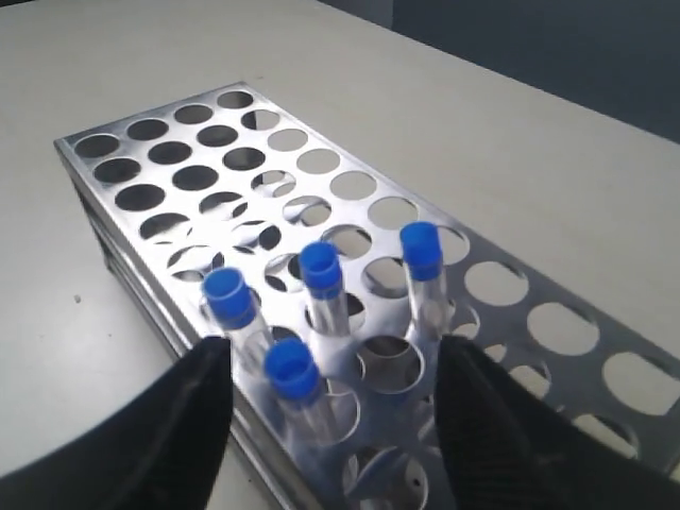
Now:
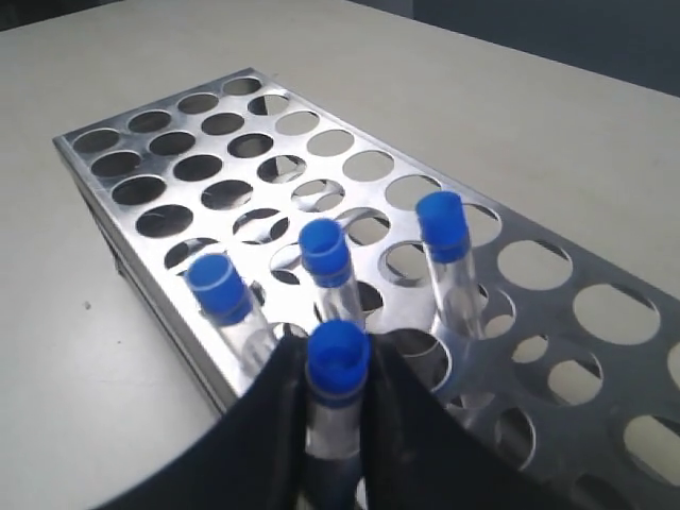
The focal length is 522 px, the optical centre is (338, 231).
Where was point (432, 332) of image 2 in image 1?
[407, 338]
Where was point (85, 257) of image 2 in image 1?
[74, 253]
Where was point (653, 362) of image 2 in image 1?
[592, 370]
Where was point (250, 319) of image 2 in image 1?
[253, 323]
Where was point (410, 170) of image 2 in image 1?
[391, 192]
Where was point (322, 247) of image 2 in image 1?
[319, 265]
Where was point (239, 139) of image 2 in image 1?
[233, 152]
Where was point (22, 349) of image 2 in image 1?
[14, 340]
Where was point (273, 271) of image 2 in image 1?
[265, 278]
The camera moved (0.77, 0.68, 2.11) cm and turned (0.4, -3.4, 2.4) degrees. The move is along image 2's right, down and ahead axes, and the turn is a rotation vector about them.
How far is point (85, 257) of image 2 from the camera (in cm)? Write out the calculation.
Same point in image 1: (74, 253)
Lens distortion: small
With the camera's turn undone = (74, 253) rotated by (-0.4, 3.4, -2.4) degrees = (113, 266)
Disparity in x = 113 - 85 = 28 px
Pixels from centre = 113 - 338 = -225 px
Depth = (focal length * move right - pixels from centre * move ahead) / disparity = (522 * 0.77 - (-225) * 2.11) / 28 = (401.94 - (-474.75)) / 28 = 876.69 / 28 = 31.3 cm
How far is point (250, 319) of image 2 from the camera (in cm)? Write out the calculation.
Same point in image 1: (253, 323)
Lens distortion: small
With the camera's turn undone = (253, 323) rotated by (-0.4, 3.4, -2.4) degrees = (288, 329)
Disparity in x = 288 - 250 = 38 px
Pixels from centre = 288 - 338 = -50 px
Depth = (focal length * move right - pixels from centre * move ahead) / disparity = (522 * 0.77 - (-50) * 2.11) / 38 = (401.94 - (-105.5)) / 38 = 507.44 / 38 = 13.4 cm
